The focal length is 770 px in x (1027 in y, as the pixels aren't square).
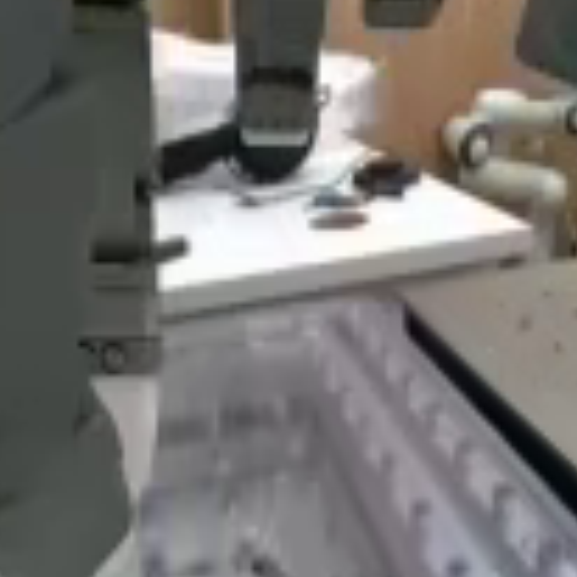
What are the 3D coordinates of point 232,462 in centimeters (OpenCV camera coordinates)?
(-1.8, 4.2, 24.7)

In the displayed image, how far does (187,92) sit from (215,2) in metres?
1.542

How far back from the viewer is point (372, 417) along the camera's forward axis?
0.267m

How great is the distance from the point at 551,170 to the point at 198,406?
2543 mm

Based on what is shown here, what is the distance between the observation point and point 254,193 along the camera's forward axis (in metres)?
0.907

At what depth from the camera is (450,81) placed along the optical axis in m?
2.654

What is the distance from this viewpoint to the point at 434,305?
0.357 meters

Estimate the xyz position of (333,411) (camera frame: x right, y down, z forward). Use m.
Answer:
(0.015, 0.033, 0.273)

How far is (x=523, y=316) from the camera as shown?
33.6 cm

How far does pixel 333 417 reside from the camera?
0.269 meters

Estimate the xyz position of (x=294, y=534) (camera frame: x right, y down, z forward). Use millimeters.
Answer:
(1, 51, 212)

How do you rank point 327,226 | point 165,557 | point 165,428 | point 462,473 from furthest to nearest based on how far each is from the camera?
point 327,226 → point 165,428 → point 462,473 → point 165,557

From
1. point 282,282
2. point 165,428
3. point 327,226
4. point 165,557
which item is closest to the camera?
point 165,557

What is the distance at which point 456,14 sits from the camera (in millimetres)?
2625

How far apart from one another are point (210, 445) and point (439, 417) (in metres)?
0.078

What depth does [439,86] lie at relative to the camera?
2642mm

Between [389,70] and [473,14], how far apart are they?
36.4 cm

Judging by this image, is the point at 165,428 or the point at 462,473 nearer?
the point at 462,473

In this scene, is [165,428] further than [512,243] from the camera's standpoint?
No

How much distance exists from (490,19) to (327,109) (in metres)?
1.840

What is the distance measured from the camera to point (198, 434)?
0.265 meters
